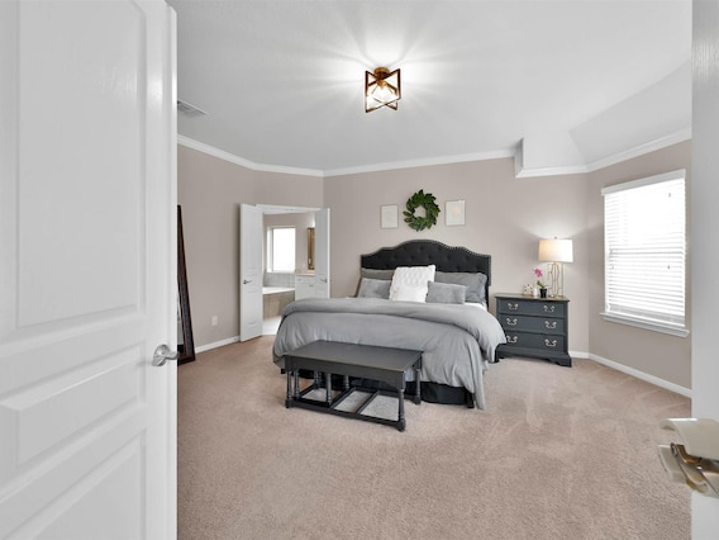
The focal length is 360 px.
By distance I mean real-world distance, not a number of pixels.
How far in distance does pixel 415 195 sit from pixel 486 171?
0.99 metres

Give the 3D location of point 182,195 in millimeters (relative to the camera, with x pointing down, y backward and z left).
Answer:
(-871, -4311, 2063)

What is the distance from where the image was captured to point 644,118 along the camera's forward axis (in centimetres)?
317

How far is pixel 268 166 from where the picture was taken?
543 cm

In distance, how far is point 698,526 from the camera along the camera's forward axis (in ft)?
1.92

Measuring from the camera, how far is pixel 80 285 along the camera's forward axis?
834 mm

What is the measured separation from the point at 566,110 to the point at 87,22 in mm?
3795

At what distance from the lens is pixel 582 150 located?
3.96 m

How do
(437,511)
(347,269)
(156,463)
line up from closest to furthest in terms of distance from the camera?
1. (156,463)
2. (437,511)
3. (347,269)

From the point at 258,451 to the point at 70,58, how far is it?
214 centimetres

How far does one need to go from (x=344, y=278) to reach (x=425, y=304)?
241 cm

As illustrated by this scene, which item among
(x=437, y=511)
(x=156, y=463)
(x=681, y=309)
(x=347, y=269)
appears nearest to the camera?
(x=156, y=463)

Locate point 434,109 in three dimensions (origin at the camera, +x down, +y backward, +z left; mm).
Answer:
(-1552, -3437, -736)

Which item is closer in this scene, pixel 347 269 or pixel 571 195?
pixel 571 195

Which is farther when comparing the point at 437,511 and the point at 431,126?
the point at 431,126

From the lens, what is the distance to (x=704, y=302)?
562 mm

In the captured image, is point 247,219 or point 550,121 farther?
point 247,219

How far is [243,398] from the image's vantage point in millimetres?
3074

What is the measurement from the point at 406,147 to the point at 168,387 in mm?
4101

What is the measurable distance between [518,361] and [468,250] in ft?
5.03

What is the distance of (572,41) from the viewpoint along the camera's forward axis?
2315 mm

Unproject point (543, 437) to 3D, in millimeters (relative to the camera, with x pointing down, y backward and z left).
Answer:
(1121, -2338, -1235)

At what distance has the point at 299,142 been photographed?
14.6ft
